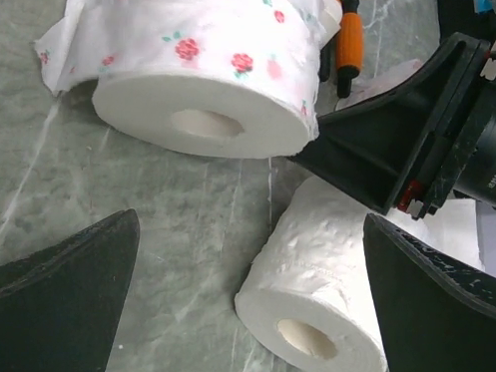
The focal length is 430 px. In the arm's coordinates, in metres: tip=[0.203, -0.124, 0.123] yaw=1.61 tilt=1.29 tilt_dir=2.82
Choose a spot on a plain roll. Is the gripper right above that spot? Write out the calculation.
Plain roll: at (304, 305)
Spot straight below the gripper: (82, 235)
Error right in the image ≈ 0.098 m
Error up in the image ≈ -0.035 m
Image right, in the arm's axes = (cos(yaw), sin(yaw)) = (cos(1.61), sin(1.61)) = (-0.039, 0.999)
Image up, in the arm's axes = (-sin(yaw), cos(yaw)) = (-0.999, -0.039)
Move = error right * image right + error up * image up = 0.098 * (-0.039, 0.999) + (-0.035) * (-0.999, -0.039) = (0.031, 0.099) m
Goal = tip + move = (0.203, -0.124) + (0.031, 0.099) = (0.234, -0.025) m
Distance to move = sqrt(0.031^2 + 0.099^2) = 0.104 m
Lined up (within 0.02 m)? 0.104 >= 0.02, so no
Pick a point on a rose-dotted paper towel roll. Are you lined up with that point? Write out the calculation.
Rose-dotted paper towel roll: at (196, 28)
Spot straight below the gripper: (82, 235)
Error right in the image ≈ -0.010 m (as if seen from straight overhead; perspective puts the point's pixel right of the landing spot)
Error up in the image ≈ 0.079 m
Image right, in the arm's axes = (cos(yaw), sin(yaw)) = (cos(1.61), sin(1.61)) = (-0.039, 0.999)
Image up, in the arm's axes = (-sin(yaw), cos(yaw)) = (-0.999, -0.039)
Move = error right * image right + error up * image up = -0.010 * (-0.039, 0.999) + 0.079 * (-0.999, -0.039) = (-0.079, -0.013) m
Goal = tip + move = (0.203, -0.124) + (-0.079, -0.013) = (0.124, -0.137) m
Distance to move = sqrt((-0.079)^2 + (-0.013)^2) = 0.080 m
Lined up (within 0.02 m)? 0.080 >= 0.02, so no
